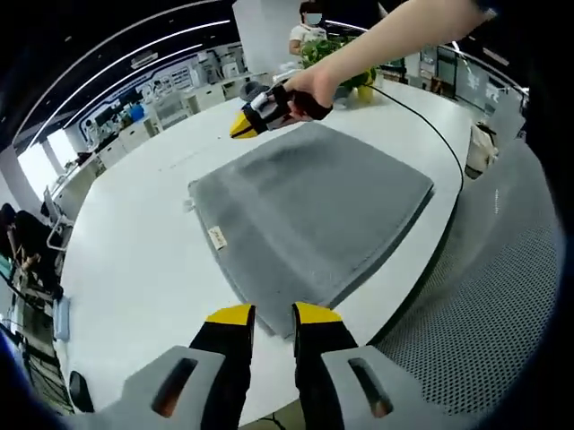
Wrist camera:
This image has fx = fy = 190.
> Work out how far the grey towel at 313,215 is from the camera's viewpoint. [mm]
The grey towel at 313,215 lies at roughly 263 mm from the camera.
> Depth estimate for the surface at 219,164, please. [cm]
The surface at 219,164 is at a depth of 41 cm.
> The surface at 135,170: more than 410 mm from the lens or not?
yes
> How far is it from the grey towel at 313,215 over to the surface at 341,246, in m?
The straight-line distance between the grey towel at 313,215 and the surface at 341,246 is 0.06 m.
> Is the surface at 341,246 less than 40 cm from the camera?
yes
